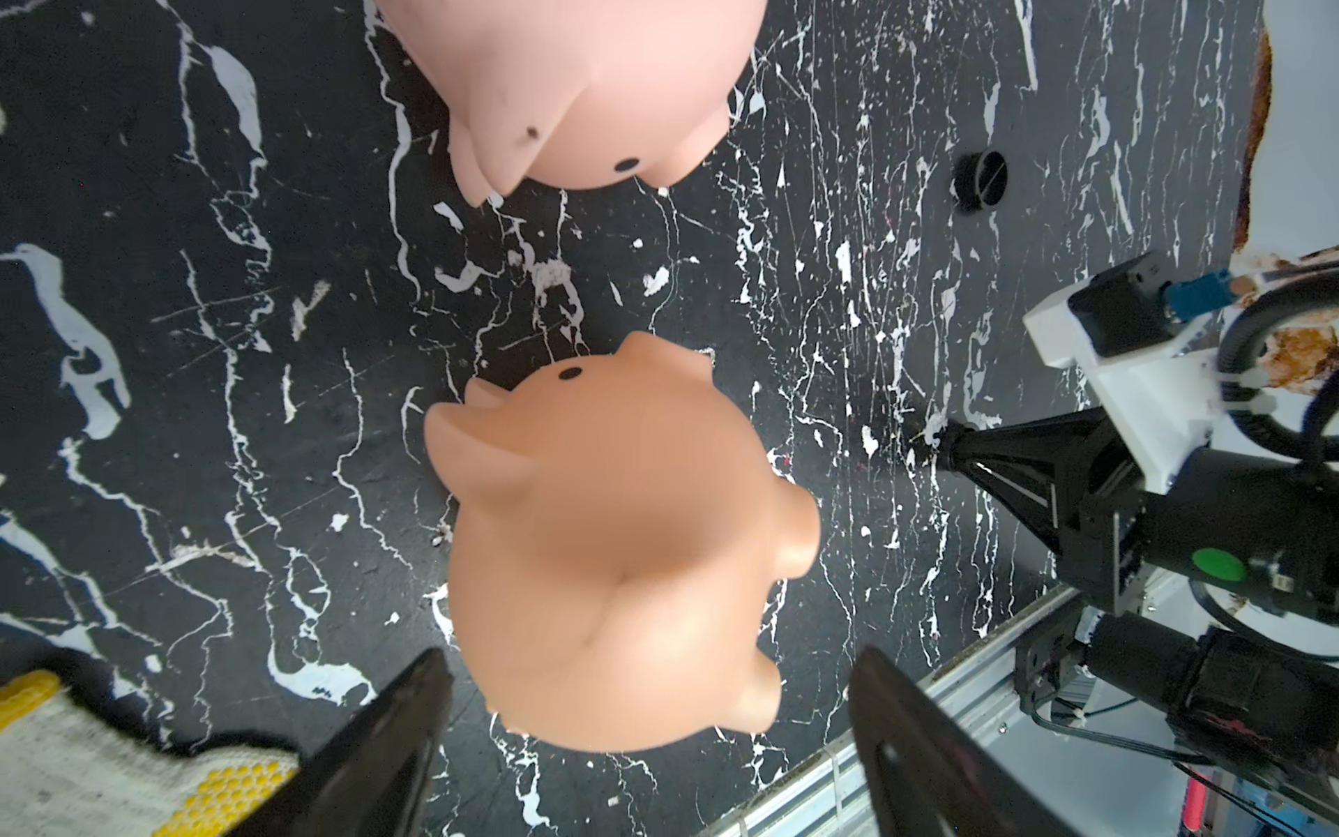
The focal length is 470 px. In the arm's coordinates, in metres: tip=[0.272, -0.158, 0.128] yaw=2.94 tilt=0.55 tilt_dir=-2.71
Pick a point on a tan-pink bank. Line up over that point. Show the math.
Tan-pink bank: at (634, 527)
Going straight down, the gripper lands at: (626, 633)
Gap right in the picture ≈ 0.005 m
Gap up in the picture ≈ 0.021 m
Picture right, in the arm's axes = (cos(yaw), sin(yaw)) = (cos(2.94), sin(2.94)) = (-0.980, 0.200)
Picture up, in the arm's axes = (-sin(yaw), cos(yaw)) = (-0.200, -0.980)
Move = gap right * picture right + gap up * picture up = 0.005 * (-0.980, 0.200) + 0.021 * (-0.200, -0.980) = (-0.009, -0.020) m
Goal = tip + move = (0.272, -0.158) + (-0.009, -0.020) = (0.263, -0.178) m
Length of the move = sqrt((-0.009)^2 + (-0.020)^2) = 0.022 m
Already lined up (within 0.02 m)? 0.022 >= 0.02, so no
